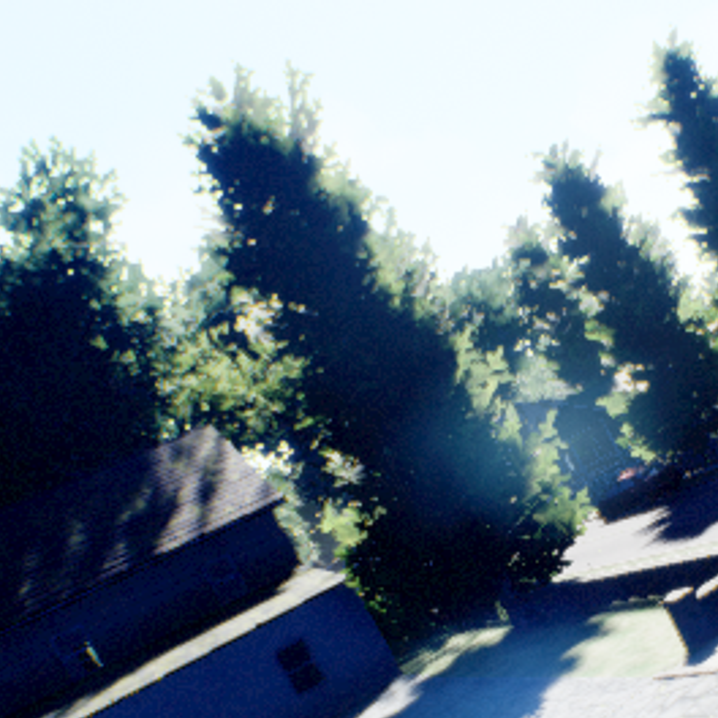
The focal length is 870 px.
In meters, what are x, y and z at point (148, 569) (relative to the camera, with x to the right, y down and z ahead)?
(-6.86, 7.18, 30.39)

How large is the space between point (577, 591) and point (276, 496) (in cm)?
1396

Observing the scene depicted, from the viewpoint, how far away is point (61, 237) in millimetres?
45890

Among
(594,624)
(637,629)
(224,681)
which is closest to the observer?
(637,629)

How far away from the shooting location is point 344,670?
2575cm

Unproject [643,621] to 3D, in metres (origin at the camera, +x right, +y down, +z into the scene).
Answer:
(5.71, 5.26, 16.46)

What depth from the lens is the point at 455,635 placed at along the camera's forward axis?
2839 centimetres

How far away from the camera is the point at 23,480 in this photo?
38163mm

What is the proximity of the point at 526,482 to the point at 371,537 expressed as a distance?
4426mm

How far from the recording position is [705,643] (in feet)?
41.1

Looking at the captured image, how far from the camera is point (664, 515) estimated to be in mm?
30219

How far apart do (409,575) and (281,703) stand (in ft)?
20.7

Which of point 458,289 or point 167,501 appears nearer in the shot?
point 167,501

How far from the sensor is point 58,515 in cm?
3382

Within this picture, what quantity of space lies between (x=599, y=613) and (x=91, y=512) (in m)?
20.5

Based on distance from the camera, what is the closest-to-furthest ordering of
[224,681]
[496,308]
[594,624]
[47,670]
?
[594,624]
[224,681]
[47,670]
[496,308]

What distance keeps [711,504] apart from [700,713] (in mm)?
18552

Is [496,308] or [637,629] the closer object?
[637,629]

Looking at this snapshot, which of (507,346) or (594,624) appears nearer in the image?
(594,624)

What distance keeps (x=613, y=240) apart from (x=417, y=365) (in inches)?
793

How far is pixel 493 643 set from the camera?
23.1 m

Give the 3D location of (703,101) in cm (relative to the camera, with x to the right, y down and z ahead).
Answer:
(2447, -1789, 6336)

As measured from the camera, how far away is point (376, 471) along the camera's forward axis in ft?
77.4
